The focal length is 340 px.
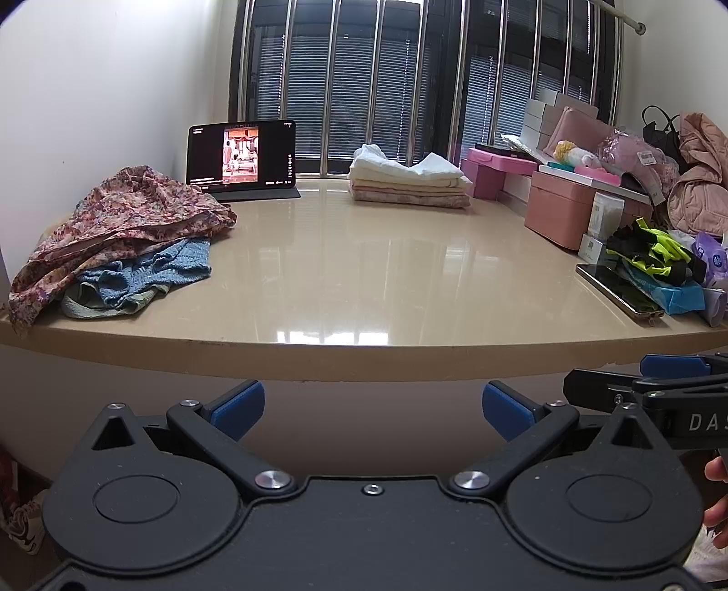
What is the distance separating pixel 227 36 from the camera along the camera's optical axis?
77.5 centimetres

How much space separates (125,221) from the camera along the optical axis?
382mm

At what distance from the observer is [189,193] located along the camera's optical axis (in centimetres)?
51.5

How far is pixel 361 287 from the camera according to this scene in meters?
0.378

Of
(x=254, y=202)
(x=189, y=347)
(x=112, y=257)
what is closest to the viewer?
(x=189, y=347)

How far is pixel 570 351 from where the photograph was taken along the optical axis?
31.0cm

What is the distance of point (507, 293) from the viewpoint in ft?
1.292

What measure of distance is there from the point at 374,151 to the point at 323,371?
0.684m

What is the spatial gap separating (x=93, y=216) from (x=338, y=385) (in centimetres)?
45.0

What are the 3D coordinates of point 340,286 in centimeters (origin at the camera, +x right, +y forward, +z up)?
(-3.6, 37.5, 1.4)

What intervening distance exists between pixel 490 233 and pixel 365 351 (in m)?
0.434

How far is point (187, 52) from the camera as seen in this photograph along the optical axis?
631mm

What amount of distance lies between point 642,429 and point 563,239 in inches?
23.49

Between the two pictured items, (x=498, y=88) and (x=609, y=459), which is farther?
(x=498, y=88)

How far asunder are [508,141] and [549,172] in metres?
0.363

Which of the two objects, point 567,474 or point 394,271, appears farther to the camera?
point 394,271

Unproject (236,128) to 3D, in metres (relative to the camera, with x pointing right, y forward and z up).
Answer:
(-0.354, 0.755, 0.446)

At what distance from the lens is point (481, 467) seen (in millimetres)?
63

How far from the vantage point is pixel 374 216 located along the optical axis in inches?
25.03

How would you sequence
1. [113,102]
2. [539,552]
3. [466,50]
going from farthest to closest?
[466,50] → [113,102] → [539,552]

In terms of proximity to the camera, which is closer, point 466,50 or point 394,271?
point 394,271

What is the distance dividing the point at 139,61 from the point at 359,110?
643 millimetres

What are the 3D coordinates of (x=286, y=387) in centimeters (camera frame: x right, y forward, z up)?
(-7.6, 28.8, -7.8)
